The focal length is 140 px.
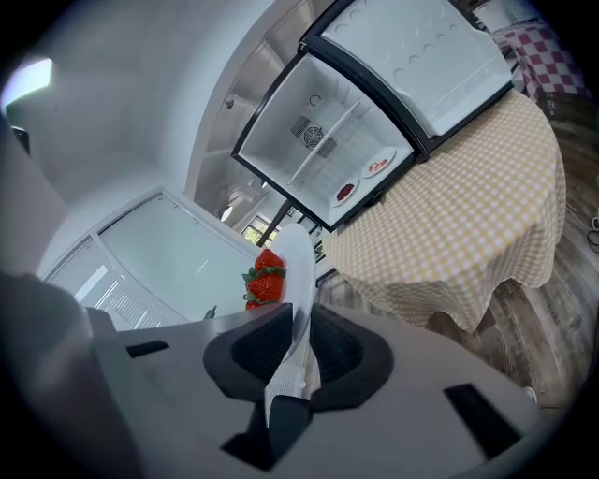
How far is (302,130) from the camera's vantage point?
1.678 ft

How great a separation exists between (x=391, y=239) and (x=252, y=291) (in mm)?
322

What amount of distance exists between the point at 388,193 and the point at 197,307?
1454 mm

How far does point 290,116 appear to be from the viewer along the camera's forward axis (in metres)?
0.471

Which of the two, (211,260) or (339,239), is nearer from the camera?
(339,239)

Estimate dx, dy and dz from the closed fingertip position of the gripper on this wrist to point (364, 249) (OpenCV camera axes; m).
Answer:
(0.188, -0.010, 0.273)

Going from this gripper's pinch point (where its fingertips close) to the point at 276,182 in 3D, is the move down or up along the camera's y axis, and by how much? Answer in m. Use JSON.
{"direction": "up", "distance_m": 0.225}

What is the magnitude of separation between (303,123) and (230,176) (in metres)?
4.229

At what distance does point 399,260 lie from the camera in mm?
260

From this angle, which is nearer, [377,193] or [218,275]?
[377,193]

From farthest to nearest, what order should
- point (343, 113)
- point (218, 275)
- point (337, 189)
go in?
point (218, 275) → point (337, 189) → point (343, 113)

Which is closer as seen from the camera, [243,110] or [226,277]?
[226,277]

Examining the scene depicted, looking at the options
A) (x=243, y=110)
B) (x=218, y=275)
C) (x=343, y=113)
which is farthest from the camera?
(x=243, y=110)

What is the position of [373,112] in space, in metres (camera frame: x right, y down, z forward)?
(0.213, -0.353, 0.309)

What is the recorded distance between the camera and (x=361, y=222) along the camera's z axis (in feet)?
1.530

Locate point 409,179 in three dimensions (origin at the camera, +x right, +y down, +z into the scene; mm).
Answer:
(330, -167, 352)

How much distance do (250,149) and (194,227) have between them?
138.0 cm

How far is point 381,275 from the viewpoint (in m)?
0.280

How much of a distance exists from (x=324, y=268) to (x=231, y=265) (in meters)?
1.122

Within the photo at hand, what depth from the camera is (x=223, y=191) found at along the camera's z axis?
12.437 feet

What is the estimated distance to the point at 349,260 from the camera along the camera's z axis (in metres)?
0.409

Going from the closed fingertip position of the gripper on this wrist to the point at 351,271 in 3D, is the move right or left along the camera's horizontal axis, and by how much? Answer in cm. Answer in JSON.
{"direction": "right", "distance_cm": 14.8}

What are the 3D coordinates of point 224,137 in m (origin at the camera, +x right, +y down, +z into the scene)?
(-1.933, -2.459, 2.918)

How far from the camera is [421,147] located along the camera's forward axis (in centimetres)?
28.6

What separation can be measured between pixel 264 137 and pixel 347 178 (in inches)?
15.15

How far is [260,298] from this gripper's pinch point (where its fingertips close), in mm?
60

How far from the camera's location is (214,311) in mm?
1010
